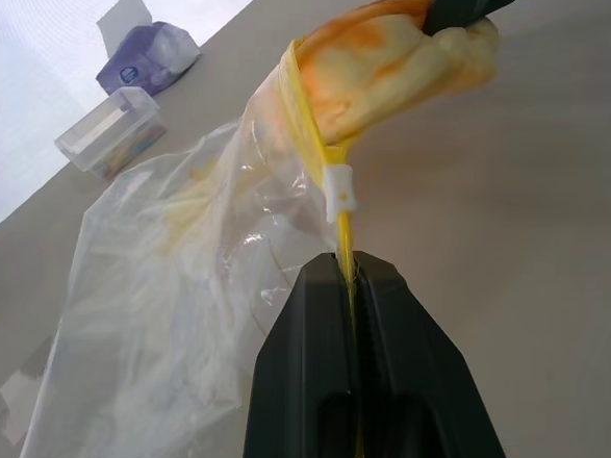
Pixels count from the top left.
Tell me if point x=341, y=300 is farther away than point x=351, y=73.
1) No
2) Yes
1)
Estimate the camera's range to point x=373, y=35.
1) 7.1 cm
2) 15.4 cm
2)
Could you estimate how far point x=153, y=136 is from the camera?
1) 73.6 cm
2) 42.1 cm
2)
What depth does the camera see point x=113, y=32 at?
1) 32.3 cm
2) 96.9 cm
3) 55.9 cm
3)
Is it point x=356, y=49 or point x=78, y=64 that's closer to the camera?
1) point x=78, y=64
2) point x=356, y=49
2)
